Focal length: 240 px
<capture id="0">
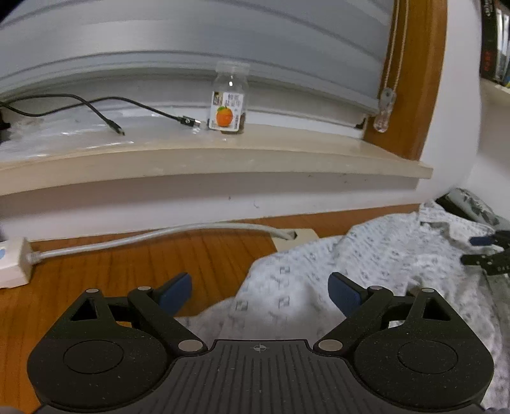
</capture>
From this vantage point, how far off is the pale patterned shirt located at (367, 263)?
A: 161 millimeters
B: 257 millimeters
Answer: B: 257 millimeters
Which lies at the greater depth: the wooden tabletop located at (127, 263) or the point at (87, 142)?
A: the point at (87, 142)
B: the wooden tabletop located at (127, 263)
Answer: B: the wooden tabletop located at (127, 263)
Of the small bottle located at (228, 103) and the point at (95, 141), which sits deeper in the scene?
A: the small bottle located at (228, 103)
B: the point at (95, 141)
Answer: A: the small bottle located at (228, 103)
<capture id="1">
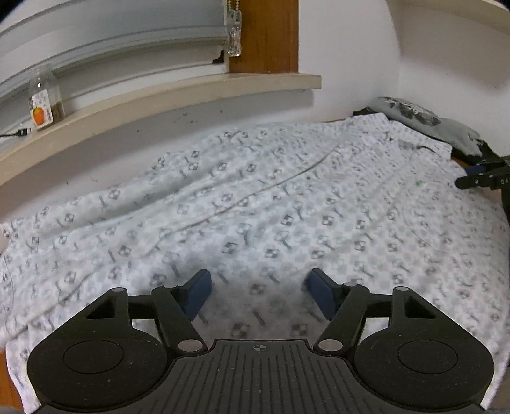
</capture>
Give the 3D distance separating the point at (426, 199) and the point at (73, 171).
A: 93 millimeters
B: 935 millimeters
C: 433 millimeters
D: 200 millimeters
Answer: C: 433 millimeters
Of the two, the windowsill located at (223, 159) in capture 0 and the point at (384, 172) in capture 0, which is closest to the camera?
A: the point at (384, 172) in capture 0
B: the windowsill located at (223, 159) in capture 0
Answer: B: the windowsill located at (223, 159) in capture 0
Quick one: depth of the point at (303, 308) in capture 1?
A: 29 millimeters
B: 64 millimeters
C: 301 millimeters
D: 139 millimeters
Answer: D: 139 millimeters
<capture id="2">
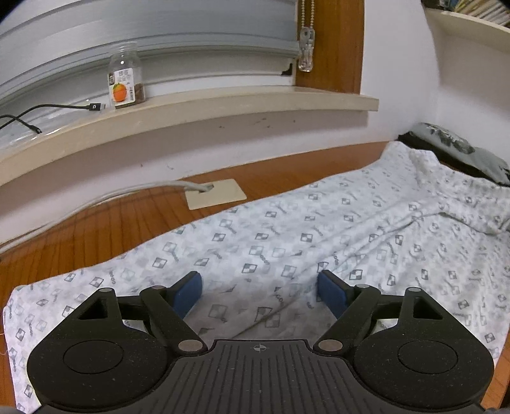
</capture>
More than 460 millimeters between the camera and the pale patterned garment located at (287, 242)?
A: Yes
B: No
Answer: B: No
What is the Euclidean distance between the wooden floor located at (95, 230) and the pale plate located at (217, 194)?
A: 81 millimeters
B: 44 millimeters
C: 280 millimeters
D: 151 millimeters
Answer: D: 151 millimeters
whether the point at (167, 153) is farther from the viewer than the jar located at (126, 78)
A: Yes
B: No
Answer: A: Yes
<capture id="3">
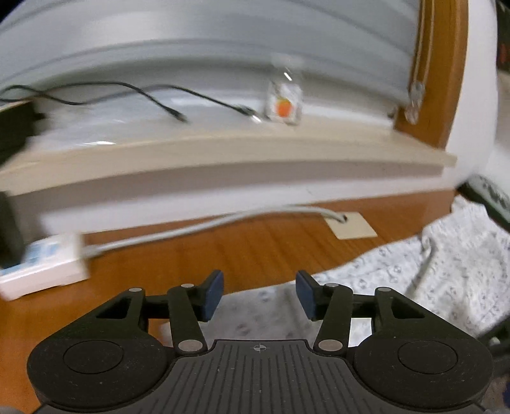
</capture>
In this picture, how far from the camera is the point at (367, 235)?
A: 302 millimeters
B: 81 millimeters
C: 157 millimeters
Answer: A: 302 millimeters
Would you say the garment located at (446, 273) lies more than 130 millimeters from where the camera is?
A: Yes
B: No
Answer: A: Yes
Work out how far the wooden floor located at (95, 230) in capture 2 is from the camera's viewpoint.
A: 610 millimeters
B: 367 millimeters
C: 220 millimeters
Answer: C: 220 millimeters
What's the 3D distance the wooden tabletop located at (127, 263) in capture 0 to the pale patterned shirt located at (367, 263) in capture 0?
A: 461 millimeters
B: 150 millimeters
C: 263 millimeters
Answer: C: 263 millimeters
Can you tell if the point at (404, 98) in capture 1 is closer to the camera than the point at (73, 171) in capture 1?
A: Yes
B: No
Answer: B: No
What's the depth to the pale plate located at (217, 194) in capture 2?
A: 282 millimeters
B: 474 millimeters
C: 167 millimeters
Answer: A: 282 millimeters
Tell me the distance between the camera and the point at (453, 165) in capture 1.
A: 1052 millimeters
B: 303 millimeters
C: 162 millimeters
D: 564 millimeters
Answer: B: 303 millimeters
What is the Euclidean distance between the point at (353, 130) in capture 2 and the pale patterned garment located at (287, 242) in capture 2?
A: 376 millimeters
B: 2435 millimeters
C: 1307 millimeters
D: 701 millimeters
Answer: A: 376 millimeters
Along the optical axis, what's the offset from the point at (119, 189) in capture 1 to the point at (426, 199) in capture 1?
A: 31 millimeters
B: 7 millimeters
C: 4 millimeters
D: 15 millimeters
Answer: A: 31 millimeters
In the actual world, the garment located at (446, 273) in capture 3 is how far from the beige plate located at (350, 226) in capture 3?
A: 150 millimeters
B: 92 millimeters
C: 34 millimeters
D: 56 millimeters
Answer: A: 150 millimeters
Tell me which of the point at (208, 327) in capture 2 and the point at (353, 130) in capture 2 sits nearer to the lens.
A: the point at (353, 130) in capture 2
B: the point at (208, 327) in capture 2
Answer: B: the point at (208, 327) in capture 2
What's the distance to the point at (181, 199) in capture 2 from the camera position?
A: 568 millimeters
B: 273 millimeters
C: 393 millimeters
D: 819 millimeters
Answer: B: 273 millimeters
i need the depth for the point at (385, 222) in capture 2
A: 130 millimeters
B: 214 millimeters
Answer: B: 214 millimeters
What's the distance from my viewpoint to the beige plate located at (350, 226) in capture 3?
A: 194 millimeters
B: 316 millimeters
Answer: B: 316 millimeters
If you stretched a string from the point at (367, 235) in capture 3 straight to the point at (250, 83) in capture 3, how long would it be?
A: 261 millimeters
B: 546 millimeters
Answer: A: 261 millimeters
